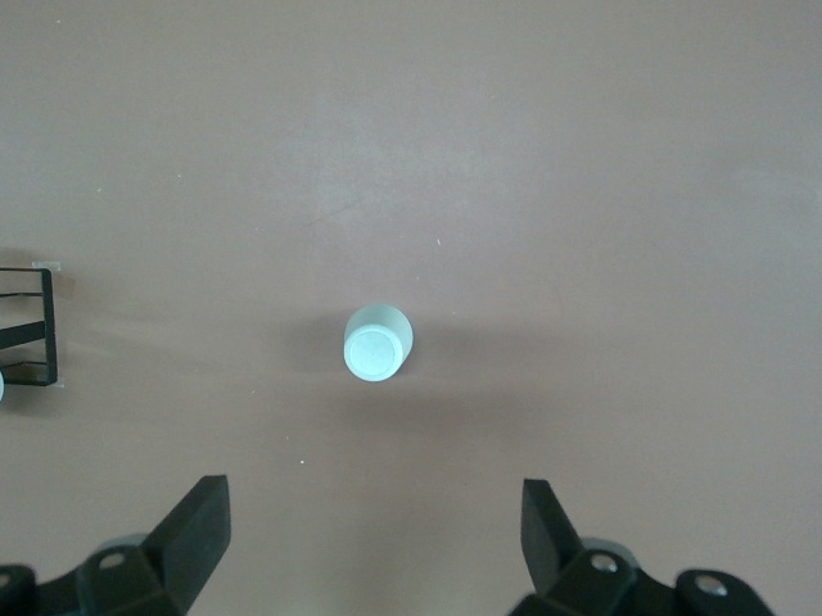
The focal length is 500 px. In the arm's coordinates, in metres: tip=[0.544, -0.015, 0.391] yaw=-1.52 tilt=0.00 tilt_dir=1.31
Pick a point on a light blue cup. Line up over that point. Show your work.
Light blue cup: pixel (378, 330)
Where the gripper would land: (401, 332)
Gap right in the picture ≈ -0.022 m
Gap up in the picture ≈ 0.006 m
Picture right, in the arm's axes = (cos(yaw), sin(yaw)) = (cos(-1.52), sin(-1.52)) = (0.051, -0.999)
Picture up, in the arm's axes = (-sin(yaw), cos(yaw)) = (0.999, 0.051)
Move = gap right · picture right + gap up · picture up = -0.022 · (0.051, -0.999) + 0.006 · (0.999, 0.051) = (0.005, 0.022) m
New position = tip + move = (0.544, -0.015) + (0.005, 0.022) = (0.549, 0.007) m
Length of the move = √(0.005² + 0.022²) = 0.023 m
Lined up already (within 0.02 m)? 0.023 ≥ 0.02, so no
